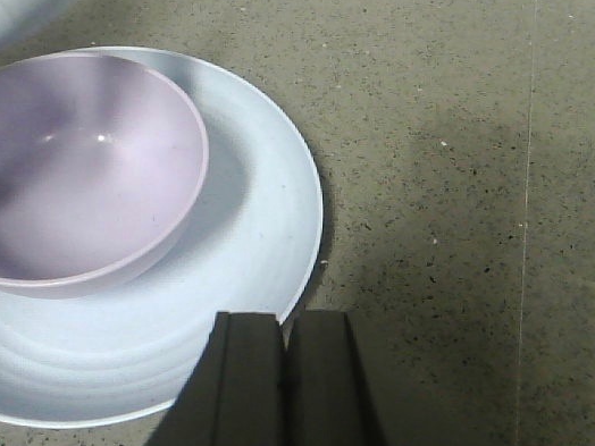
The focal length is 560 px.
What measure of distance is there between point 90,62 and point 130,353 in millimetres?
149

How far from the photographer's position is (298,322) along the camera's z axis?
4.03 inches

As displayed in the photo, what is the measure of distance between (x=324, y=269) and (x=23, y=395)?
0.15m

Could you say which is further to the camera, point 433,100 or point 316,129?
point 433,100

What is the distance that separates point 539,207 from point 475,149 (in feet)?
0.17

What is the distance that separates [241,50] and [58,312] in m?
0.22

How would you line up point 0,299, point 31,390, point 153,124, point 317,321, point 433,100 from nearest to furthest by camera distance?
point 317,321
point 31,390
point 0,299
point 153,124
point 433,100

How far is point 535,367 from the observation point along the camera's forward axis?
0.29 meters

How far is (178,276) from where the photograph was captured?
11.22 inches

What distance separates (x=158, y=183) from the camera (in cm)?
30.2

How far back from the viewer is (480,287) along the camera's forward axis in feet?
1.01

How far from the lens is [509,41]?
42.7 centimetres

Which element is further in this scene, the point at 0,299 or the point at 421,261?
the point at 421,261

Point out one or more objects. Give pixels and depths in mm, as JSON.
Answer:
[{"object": "pale blue plate", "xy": [252, 233], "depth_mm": 300}, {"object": "lavender bowl", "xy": [60, 166], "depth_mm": 301}]

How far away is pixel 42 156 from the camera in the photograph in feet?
0.98

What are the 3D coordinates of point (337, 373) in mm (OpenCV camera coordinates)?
(6, 24, 92)

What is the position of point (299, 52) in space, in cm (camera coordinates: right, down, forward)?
(0.1, -12.1, 39.7)

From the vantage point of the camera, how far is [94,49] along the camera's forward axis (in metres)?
0.34
